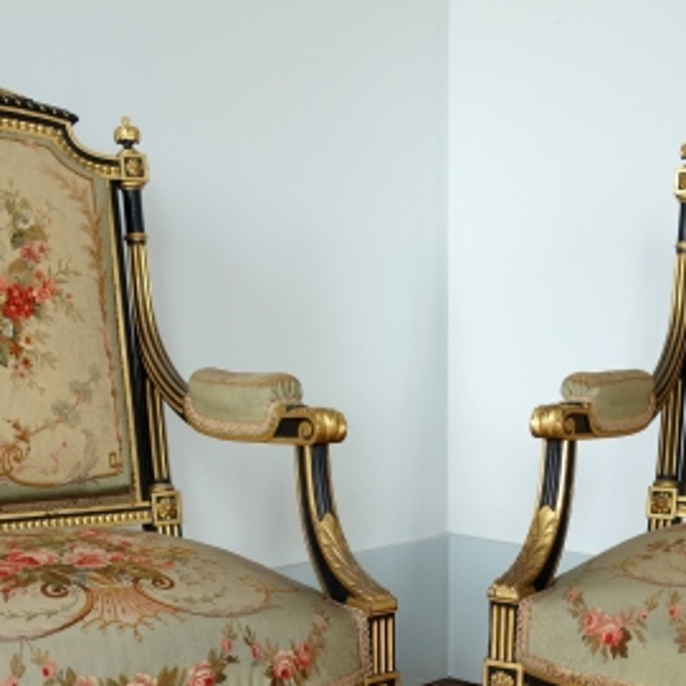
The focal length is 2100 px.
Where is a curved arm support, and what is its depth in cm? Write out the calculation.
Pixel: (332, 537)
Edges: (297, 451), (368, 613)
Size in the image = √((368 - 297)² + (613 - 451)²) = 177 px
Real size ≈ 18.6 cm
Depth = focal length · real size / size in the image = 2100 · 18.6 / 177 = 220.7 cm
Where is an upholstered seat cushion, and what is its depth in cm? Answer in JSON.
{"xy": [62, 651], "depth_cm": 194.9}
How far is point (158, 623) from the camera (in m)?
1.996
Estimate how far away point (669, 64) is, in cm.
296.3
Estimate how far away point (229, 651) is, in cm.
202.6
